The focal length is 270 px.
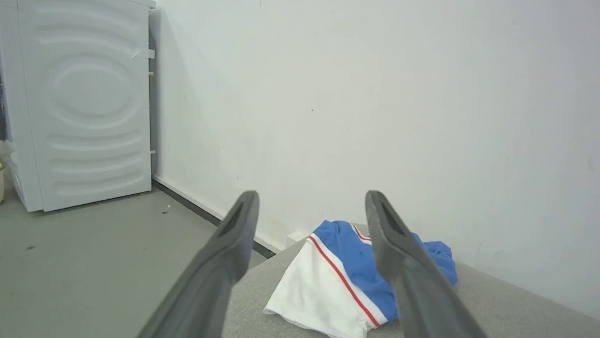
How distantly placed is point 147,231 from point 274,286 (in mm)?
951

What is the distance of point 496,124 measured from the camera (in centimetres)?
52.6

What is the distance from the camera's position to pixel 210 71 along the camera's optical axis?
107.8cm

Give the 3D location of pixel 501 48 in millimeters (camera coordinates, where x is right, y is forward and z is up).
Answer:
(396, 503, 238)

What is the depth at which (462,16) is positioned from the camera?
0.539 m

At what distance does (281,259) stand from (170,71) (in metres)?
1.120

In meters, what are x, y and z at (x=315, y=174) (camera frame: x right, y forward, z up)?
(0.050, 0.843, -0.019)

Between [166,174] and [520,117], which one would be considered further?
[166,174]

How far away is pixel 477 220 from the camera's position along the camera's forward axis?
0.577 m

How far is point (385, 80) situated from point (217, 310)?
68.6 cm

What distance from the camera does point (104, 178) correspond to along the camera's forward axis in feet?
4.020

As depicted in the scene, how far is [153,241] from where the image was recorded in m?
1.074

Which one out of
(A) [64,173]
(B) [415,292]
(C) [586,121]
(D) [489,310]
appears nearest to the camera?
(B) [415,292]

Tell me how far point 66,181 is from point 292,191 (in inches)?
36.35

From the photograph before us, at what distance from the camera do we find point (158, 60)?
129.3 centimetres

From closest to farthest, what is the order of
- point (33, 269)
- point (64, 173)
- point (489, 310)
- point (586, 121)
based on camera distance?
point (489, 310) → point (586, 121) → point (33, 269) → point (64, 173)

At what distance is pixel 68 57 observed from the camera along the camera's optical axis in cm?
103.3

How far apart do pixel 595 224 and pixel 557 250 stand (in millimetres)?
83

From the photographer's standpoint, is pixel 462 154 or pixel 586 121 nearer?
pixel 586 121

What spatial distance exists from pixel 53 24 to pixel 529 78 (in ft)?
4.654

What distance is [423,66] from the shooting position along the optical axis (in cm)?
60.3

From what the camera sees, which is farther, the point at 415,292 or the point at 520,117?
the point at 520,117

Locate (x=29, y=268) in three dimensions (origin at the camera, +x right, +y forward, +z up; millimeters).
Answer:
(-827, 842, -303)
